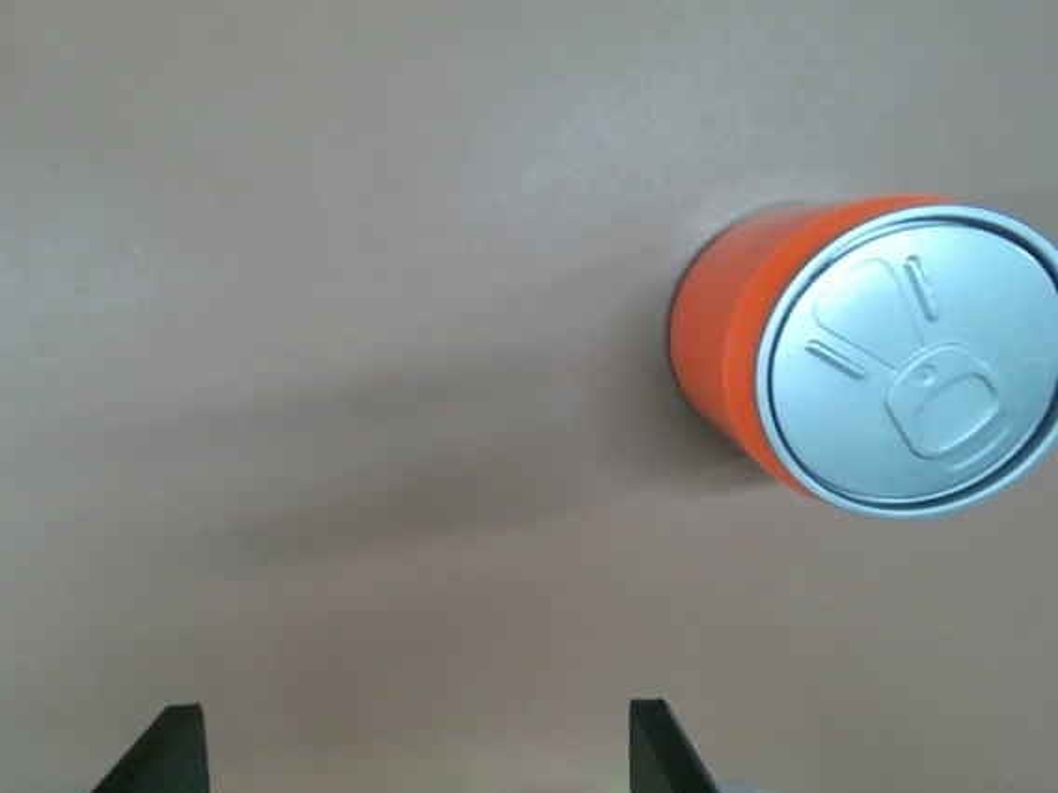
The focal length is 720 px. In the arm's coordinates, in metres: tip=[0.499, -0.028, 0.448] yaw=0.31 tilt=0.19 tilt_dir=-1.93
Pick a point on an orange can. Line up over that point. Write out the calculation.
Orange can: at (854, 354)
Where the gripper would land: (510, 380)
Error right in the picture: about 0.187 m
Error up in the picture: about 0.049 m
Picture right, in the arm's axes = (cos(yaw), sin(yaw)) = (cos(0.31), sin(0.31)) = (0.952, 0.305)
Picture up, in the arm's axes = (-sin(yaw), cos(yaw)) = (-0.305, 0.952)
Move = error right * picture right + error up * picture up = 0.187 * (0.952, 0.305) + 0.049 * (-0.305, 0.952) = (0.163, 0.104) m
Goal = tip + move = (0.499, -0.028) + (0.163, 0.104) = (0.662, 0.076) m
Distance to move = sqrt(0.163^2 + 0.104^2) = 0.193 m
Already lined up (within 0.02 m)? 0.193 >= 0.02, so no
